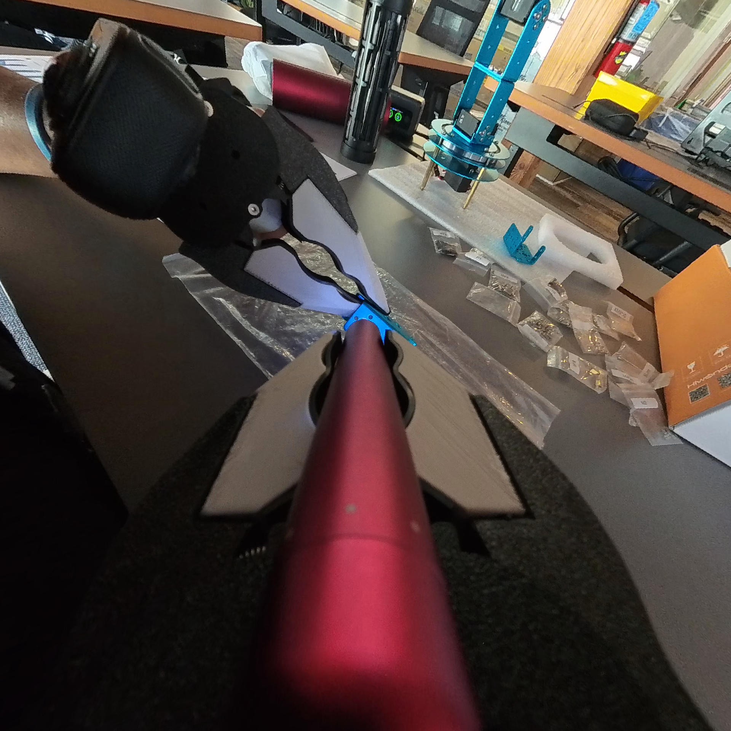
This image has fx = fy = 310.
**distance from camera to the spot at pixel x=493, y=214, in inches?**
18.9 in

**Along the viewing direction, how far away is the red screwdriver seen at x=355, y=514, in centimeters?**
5.1 cm

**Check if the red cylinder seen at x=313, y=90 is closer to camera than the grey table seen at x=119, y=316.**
No

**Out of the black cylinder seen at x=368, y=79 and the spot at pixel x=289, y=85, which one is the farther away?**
The spot at pixel x=289, y=85

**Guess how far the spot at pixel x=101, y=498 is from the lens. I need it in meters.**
0.152 m

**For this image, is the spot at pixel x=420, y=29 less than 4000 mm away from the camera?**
Yes

